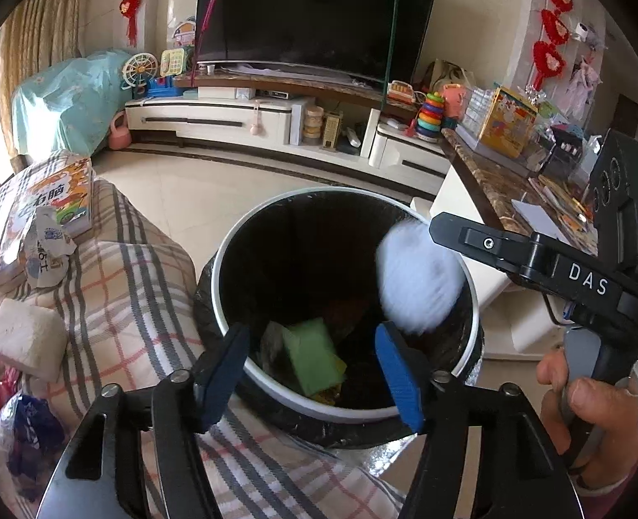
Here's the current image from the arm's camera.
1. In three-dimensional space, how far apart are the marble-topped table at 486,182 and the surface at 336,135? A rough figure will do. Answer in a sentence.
The segment joining the marble-topped table at 486,182 and the surface at 336,135 has a length of 86 centimeters.
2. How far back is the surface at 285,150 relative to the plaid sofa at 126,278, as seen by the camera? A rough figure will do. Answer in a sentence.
The depth gap between the plaid sofa at 126,278 and the farther surface at 285,150 is 105 centimeters.
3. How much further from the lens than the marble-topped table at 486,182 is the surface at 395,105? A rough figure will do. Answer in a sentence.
Subtracting the depth of the marble-topped table at 486,182 from that of the surface at 395,105 gives 46 centimeters.
